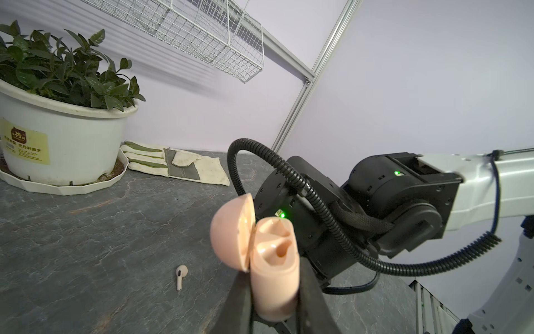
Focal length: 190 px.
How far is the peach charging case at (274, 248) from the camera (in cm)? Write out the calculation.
Real size ≈ 2.5 cm
Edges: (242, 271), (294, 234)
Apparent size = √((294 - 242)² + (271 - 234)²) = 64 px
Depth = focal length × real size / apparent size = 190 × 2.5 / 64 = 7.4 cm
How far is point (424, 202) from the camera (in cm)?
14.8
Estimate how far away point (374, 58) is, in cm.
71.9
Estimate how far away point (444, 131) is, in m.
0.598
